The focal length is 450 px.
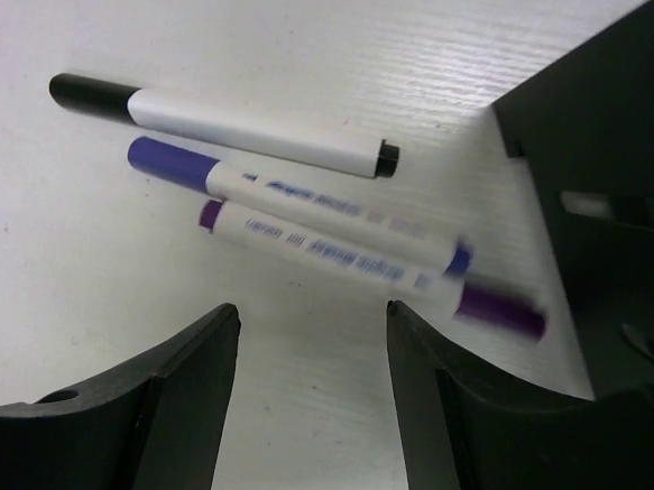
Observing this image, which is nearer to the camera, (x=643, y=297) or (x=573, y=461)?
(x=573, y=461)

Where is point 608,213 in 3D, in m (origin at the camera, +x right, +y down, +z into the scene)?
(0.059, -0.007, 0.093)

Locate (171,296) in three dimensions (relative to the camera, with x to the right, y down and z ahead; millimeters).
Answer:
(-59, 20, 168)

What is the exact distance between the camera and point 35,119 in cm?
16.4

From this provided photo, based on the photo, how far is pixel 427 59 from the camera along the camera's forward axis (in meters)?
0.145

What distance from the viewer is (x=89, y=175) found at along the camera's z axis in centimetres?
16.4

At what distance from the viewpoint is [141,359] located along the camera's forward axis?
9.5 centimetres

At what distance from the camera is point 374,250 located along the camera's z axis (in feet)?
0.492

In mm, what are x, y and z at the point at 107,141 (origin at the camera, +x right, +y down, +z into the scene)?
(-80, -38, 162)

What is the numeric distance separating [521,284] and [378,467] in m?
0.088

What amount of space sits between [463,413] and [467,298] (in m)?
0.091

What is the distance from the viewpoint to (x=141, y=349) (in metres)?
0.173

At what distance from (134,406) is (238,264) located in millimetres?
95

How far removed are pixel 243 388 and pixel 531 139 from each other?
132 millimetres

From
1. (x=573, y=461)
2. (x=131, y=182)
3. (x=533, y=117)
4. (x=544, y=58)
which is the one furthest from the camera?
(x=131, y=182)

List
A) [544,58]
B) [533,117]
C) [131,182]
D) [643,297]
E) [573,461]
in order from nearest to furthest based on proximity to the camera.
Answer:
[573,461] → [643,297] → [533,117] → [544,58] → [131,182]

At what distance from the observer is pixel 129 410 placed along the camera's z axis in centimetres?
6.7

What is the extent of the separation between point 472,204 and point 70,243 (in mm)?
150

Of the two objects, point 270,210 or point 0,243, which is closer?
point 270,210

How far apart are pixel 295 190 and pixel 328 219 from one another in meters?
0.016

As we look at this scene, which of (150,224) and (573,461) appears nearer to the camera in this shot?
(573,461)

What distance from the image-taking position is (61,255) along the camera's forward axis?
0.560 ft

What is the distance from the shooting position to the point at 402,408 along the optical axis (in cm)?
11.7
